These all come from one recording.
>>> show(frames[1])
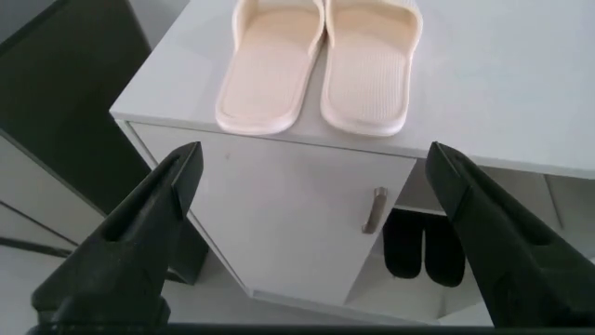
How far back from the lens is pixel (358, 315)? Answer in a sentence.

Pixel (358, 315) lies at roughly 760mm from the camera.

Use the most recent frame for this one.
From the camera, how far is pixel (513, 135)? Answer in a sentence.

The distance between the camera and pixel (513, 135) comes out to 280mm.

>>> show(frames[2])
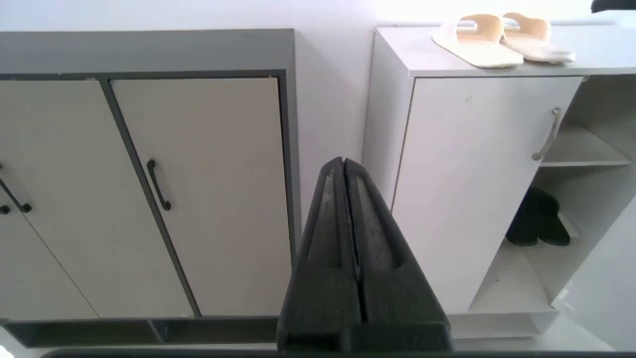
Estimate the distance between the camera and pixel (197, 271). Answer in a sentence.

In camera coordinates, pixel (197, 271) has a depth of 675mm.

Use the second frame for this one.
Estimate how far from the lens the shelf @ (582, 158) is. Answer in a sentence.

Looking through the camera, the shelf @ (582, 158) is about 605mm away.

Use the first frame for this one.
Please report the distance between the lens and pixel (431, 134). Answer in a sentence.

Pixel (431, 134) is at a depth of 285mm.

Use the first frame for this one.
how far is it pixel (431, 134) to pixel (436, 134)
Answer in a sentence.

The distance separating pixel (431, 134) and pixel (436, 134) is roughly 5mm.

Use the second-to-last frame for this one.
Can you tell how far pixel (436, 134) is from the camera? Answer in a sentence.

By my estimate, pixel (436, 134) is 287mm from the camera.

